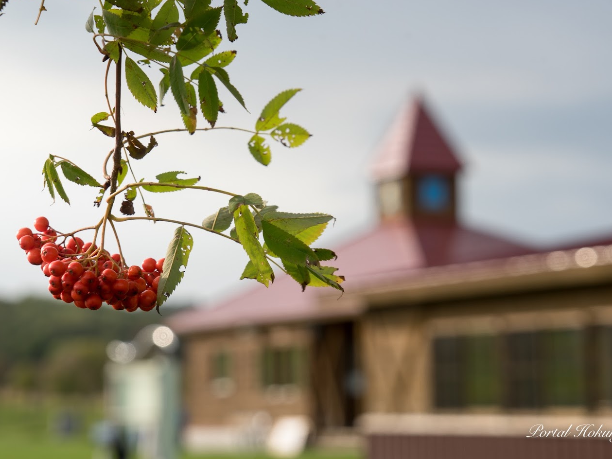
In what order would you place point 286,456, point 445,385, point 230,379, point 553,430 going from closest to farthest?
point 553,430, point 445,385, point 286,456, point 230,379

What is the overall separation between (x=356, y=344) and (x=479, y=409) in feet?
29.1

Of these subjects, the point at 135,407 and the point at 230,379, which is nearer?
the point at 135,407

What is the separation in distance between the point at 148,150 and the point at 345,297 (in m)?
19.6

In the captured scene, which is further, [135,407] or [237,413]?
[237,413]

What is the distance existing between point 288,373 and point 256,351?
1397mm

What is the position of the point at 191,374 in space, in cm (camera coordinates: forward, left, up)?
(3179, 356, -450)

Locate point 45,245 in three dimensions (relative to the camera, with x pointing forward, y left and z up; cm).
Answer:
(213, 54, -3)

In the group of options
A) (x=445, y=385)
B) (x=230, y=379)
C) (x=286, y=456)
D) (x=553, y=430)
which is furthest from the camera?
(x=230, y=379)

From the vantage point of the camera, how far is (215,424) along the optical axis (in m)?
30.3

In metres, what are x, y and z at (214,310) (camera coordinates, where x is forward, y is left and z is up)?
(31.19, 2.78, -2.46)

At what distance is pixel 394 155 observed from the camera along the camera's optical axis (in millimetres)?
28231

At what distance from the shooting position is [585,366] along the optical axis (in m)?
16.5

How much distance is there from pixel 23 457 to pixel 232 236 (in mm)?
25173

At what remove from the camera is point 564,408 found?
1670cm

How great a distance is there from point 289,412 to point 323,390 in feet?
3.98

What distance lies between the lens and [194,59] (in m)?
2.15

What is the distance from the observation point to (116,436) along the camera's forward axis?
66.2 ft

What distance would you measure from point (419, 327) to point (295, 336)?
24.8 feet

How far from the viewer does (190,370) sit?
31933 mm

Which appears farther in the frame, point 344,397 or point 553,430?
point 344,397

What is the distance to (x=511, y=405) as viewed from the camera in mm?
17588

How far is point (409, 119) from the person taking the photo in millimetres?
29642
